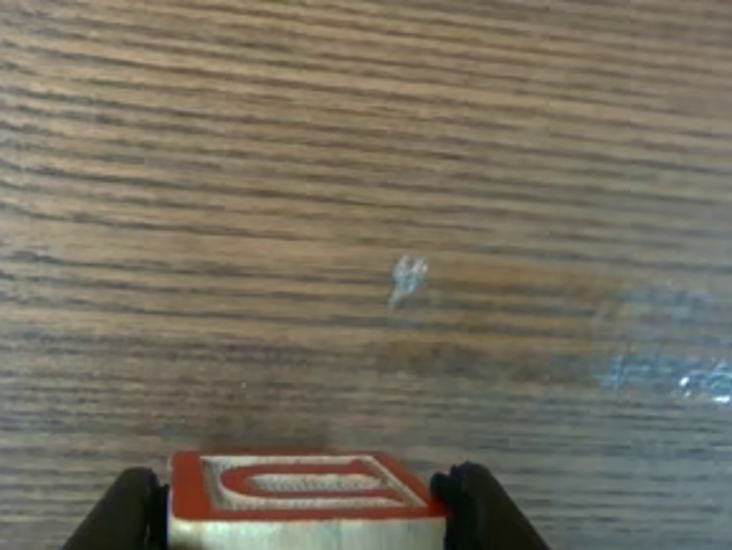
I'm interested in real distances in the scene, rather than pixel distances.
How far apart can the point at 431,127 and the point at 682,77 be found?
4.4 centimetres

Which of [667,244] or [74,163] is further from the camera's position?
[667,244]

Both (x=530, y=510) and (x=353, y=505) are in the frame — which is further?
(x=530, y=510)

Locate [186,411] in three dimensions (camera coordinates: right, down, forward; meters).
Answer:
(-0.026, 0.019, 0.116)

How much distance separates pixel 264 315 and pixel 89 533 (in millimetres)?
48

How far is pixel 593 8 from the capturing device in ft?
0.434

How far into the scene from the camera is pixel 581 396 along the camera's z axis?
0.130m

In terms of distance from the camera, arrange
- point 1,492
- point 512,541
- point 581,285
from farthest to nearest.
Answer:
point 581,285 > point 1,492 > point 512,541

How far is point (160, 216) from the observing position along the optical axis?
0.380 ft

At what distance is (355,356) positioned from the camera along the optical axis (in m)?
0.122

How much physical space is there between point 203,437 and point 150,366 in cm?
1.3

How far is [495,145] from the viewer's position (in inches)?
5.03

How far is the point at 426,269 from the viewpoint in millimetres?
125

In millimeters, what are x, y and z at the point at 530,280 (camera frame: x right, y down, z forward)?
(25, 1, 128)

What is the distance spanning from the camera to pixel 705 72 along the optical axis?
13.6cm

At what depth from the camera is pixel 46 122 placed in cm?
11.2

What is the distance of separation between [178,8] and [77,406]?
0.193ft

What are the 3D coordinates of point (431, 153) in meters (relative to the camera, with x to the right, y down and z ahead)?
(0.010, -0.019, 0.125)

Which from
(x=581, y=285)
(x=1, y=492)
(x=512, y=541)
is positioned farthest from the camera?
(x=581, y=285)

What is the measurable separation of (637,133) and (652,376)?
3.8 centimetres

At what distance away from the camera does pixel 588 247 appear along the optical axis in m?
0.131

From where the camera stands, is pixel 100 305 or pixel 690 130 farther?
pixel 690 130
